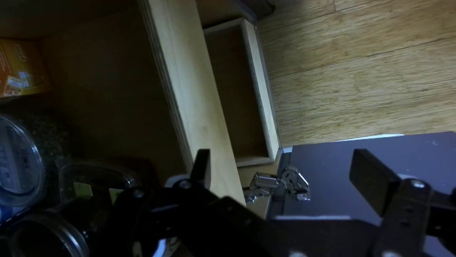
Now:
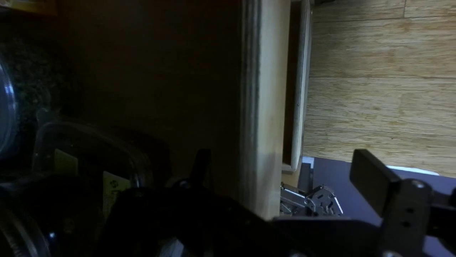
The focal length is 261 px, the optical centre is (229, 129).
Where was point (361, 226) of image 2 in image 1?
on the gripper
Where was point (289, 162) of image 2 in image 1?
[267, 155]
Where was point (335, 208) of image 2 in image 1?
[301, 181]
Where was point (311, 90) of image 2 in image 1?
[278, 89]
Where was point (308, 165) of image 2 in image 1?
[289, 153]
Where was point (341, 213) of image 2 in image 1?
[307, 185]
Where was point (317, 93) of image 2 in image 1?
[284, 90]
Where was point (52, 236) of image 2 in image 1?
[85, 233]
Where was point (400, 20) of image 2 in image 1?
[334, 14]
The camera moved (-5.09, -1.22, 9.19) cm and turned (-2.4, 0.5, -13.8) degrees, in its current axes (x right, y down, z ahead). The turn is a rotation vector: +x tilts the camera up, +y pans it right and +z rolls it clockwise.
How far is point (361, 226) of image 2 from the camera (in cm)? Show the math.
Match in image 1: it moves with the camera, so can't triangulate
Estimated depth ≈ 9.1 cm
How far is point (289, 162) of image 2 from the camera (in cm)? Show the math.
Match in image 1: (267, 155)
Lens distortion: small
With the camera's turn undone = (267, 155) rotated by (2.4, -0.5, 13.8) degrees = (259, 152)
Shift in x = 259 - 289 = -30 px
Pixels from centre = 259 - 229 = 30 px
Depth = (focal length · move right - pixels from centre · move ahead) / shift = (261 · (-5.09) - 30 · 9.19) / (-30) = (-1328.49 - 275.7) / (-30) = -1604.19 / (-30) = 53.5 cm
